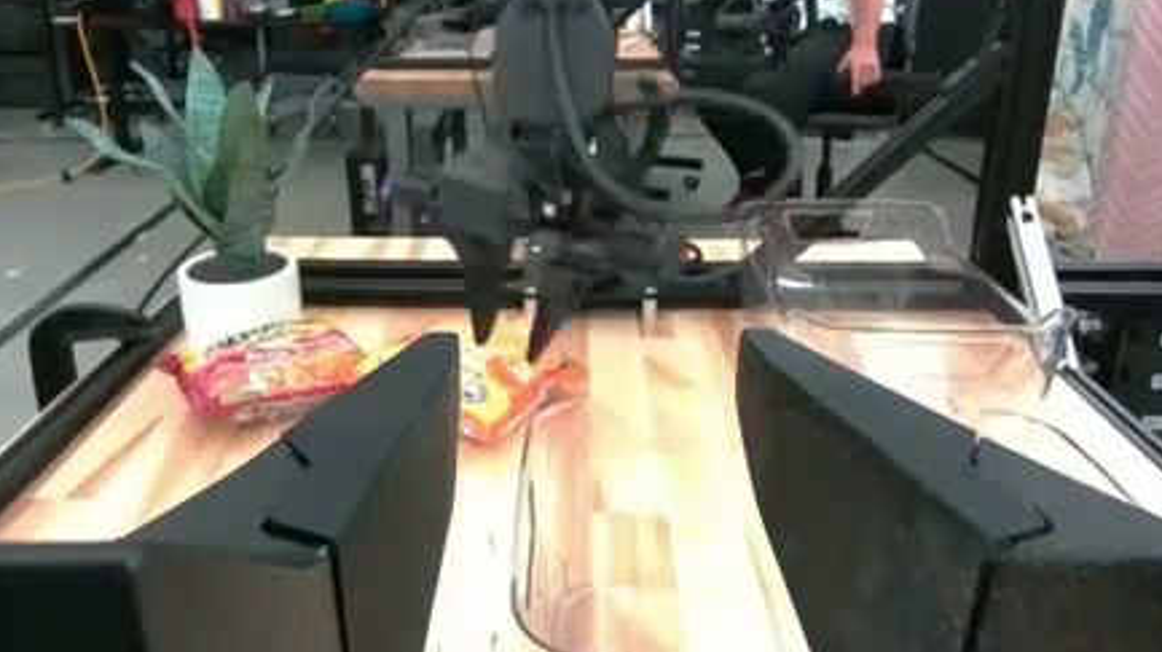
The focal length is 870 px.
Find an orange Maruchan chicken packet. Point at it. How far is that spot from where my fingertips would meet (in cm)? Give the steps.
Where the fingertips would meet: at (595, 371), depth ≈ 11.0 cm
Orange Maruchan chicken packet: at (267, 374), depth ≈ 64.6 cm
Forward = object depth - fingertip depth = 64.6 - 11.0 = 53.6 cm
Right of the fingertips ≈ -19.5 cm
Down from the fingertips ≈ 9.6 cm
Distance = √(forward² + right² + down²) = √(53.6² + (-19.5)² + 9.6²) = 57.8 cm
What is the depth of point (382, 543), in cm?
7.0
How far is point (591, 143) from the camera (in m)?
0.44
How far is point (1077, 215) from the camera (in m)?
3.51
